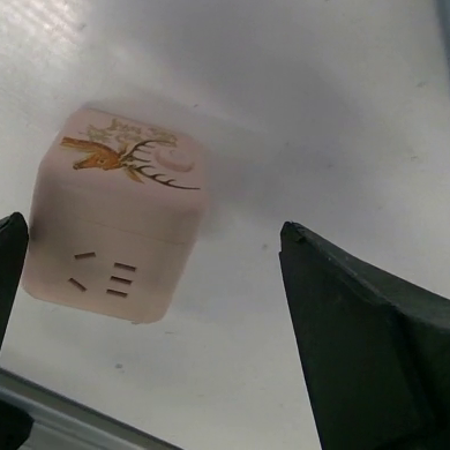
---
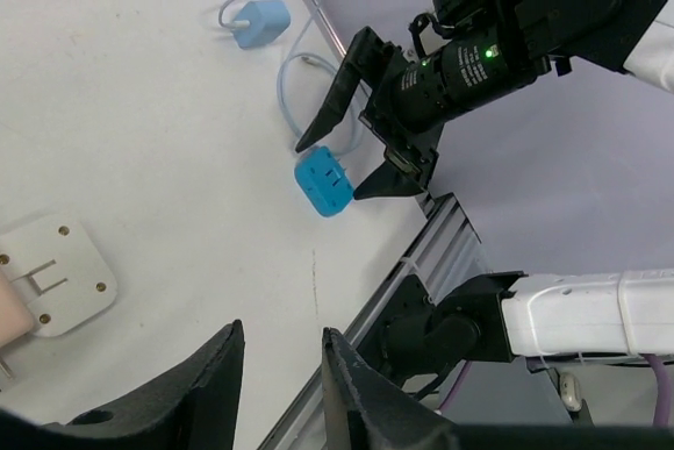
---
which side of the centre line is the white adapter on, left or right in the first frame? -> left
